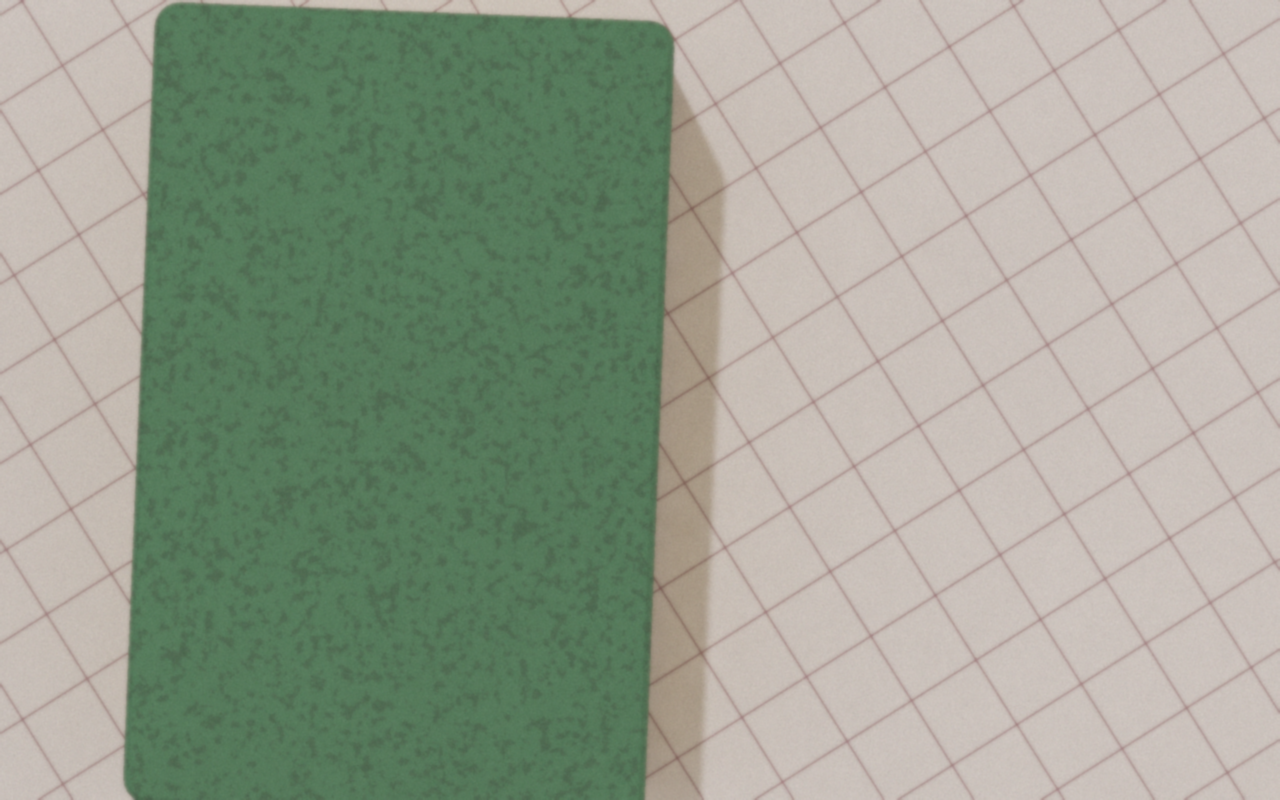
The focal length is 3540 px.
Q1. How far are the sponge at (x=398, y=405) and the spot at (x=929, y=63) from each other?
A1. Roughly 10.2 centimetres.

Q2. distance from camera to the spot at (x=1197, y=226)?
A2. Roughly 53.8 centimetres.

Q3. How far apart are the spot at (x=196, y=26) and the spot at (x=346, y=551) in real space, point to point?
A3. Roughly 7.7 centimetres.

